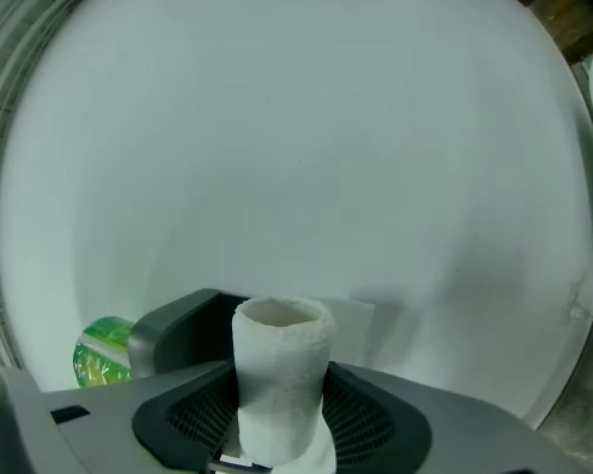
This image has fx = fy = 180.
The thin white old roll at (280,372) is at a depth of 61 millimeters.
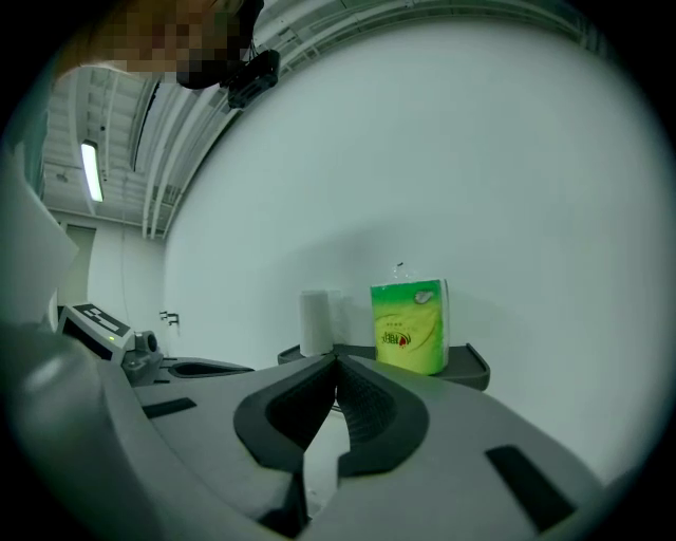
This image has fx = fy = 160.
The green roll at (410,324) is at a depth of 146 millimeters.
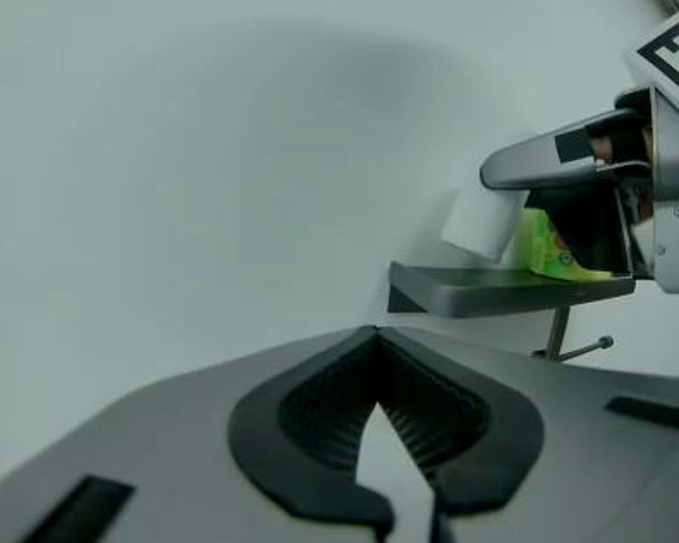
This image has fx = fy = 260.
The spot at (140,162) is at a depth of 192 millimeters.
